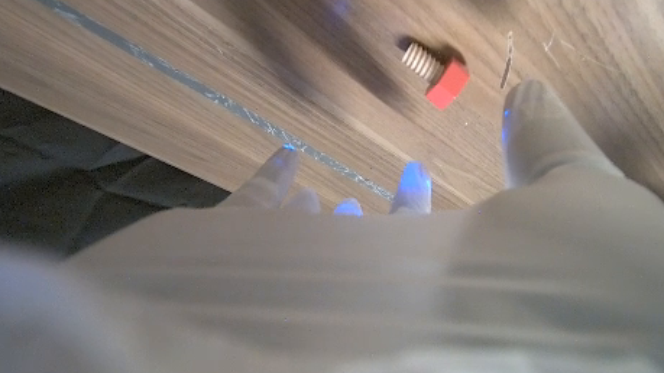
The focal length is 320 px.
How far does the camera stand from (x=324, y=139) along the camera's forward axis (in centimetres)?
28.8

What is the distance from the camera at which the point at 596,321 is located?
5.0 centimetres

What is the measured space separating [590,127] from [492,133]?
0.056 m

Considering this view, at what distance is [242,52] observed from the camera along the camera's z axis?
218mm

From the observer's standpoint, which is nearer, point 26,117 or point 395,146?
point 395,146

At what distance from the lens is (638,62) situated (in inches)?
5.33

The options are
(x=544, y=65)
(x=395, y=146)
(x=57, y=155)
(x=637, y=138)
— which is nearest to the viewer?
(x=544, y=65)

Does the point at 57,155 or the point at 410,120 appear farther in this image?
the point at 57,155

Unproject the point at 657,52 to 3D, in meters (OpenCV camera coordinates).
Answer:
(0.146, -0.055, 0.129)

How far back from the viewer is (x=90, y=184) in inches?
17.69

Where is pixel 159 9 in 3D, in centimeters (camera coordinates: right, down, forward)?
(-10.4, -10.0, 20.6)

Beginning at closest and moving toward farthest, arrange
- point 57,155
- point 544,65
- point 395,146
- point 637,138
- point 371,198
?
point 544,65
point 637,138
point 395,146
point 371,198
point 57,155

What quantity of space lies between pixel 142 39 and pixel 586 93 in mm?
285

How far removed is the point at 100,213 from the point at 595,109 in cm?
53.4

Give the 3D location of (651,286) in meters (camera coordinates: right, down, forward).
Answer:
(0.055, 0.016, 0.050)

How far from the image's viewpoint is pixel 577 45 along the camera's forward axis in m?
0.138

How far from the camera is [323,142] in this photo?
0.294 meters

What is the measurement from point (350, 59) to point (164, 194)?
1.290 feet

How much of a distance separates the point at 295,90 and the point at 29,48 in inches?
9.68

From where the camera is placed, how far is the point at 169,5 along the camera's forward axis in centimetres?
19.9

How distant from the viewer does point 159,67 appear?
26.4cm

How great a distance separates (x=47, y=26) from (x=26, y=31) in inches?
1.20
